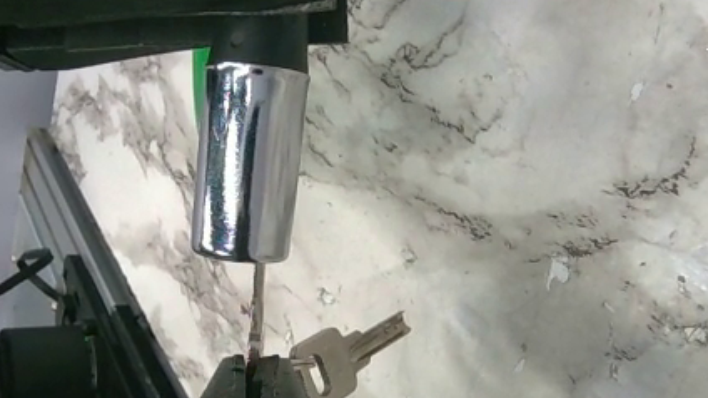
Q1. Once the picture is rotated 180 degrees, which would have the smaller top-origin y pixel value, the small silver key at [329, 357] or the silver barrel?
A1. the small silver key

Q2. If the image is covered over from the top downward, is the small silver key at [329, 357] hidden before the silver barrel?
A2. no

